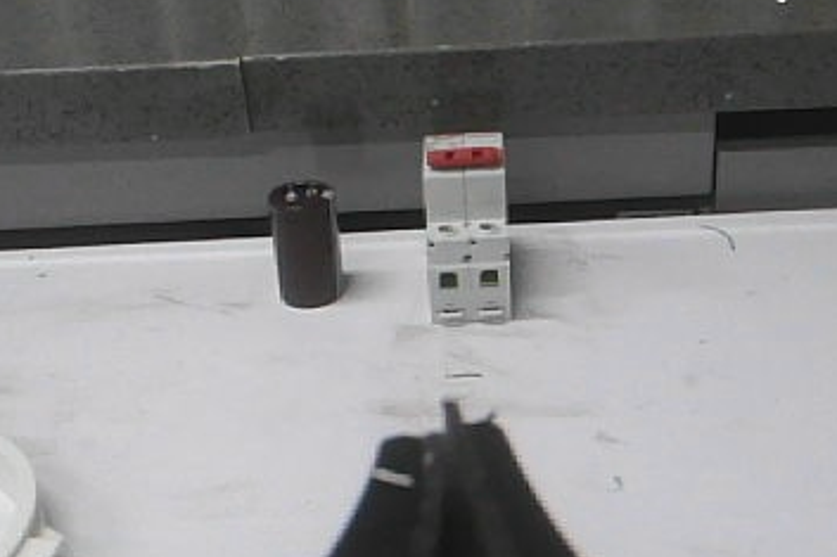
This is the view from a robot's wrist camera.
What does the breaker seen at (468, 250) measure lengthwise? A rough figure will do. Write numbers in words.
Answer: Three inches
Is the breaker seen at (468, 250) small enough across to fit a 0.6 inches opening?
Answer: Nope
